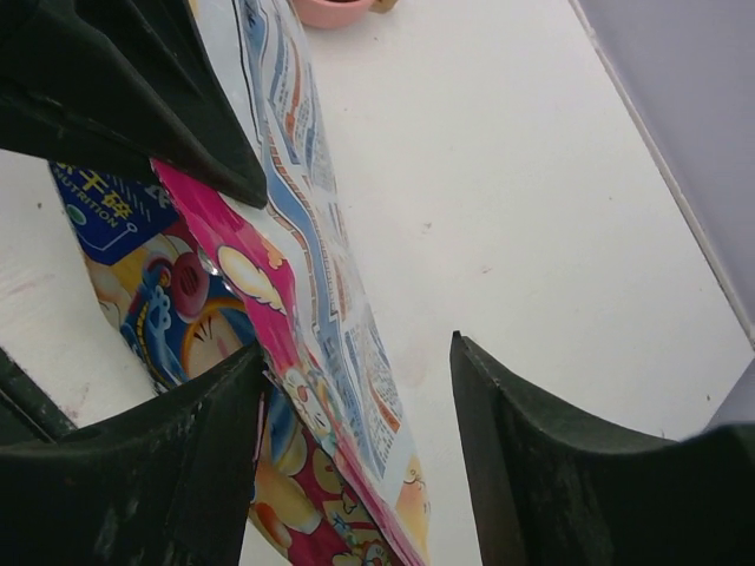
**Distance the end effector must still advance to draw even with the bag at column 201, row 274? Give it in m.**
0.054 m

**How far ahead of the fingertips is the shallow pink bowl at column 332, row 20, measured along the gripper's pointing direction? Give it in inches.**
15.1 in

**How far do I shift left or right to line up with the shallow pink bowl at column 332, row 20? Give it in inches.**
left by 1.4 in

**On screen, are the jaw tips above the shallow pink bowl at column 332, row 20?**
no

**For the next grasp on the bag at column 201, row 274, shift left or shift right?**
left

